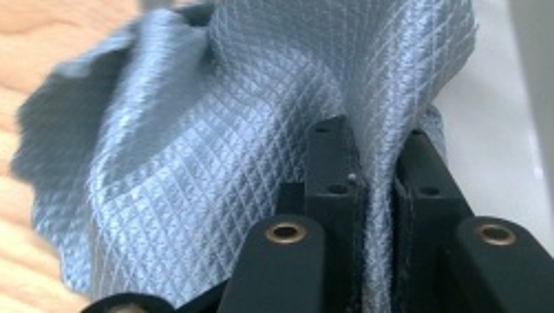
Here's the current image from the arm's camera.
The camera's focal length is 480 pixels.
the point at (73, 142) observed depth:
4 in
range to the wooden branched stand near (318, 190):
no wooden branched stand visible
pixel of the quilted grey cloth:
(219, 120)
